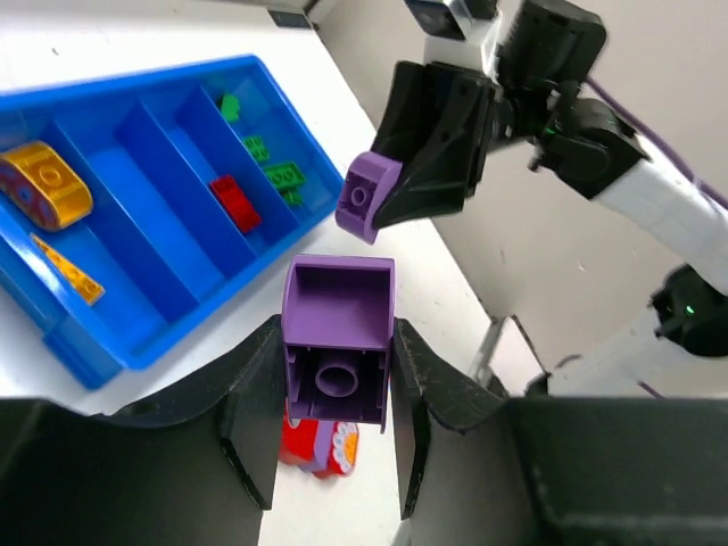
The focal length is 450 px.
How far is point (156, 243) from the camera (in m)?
0.421
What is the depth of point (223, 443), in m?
0.076
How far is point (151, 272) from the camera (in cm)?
37.4
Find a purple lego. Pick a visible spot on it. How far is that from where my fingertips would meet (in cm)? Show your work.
Where the fingertips would meet: pixel (339, 327), depth ≈ 14.9 cm
Purple lego: pixel (337, 321), depth ≈ 13.2 cm
Ahead = object depth - fingertip depth = 13.2 - 14.9 = -1.7 cm
Right of the fingertips ≈ 0.0 cm
Down from the fingertips ≈ -0.4 cm
Total distance = √(ahead² + right² + down²) = √((-1.7)² + 0.0² + (-0.4)²) = 1.7 cm
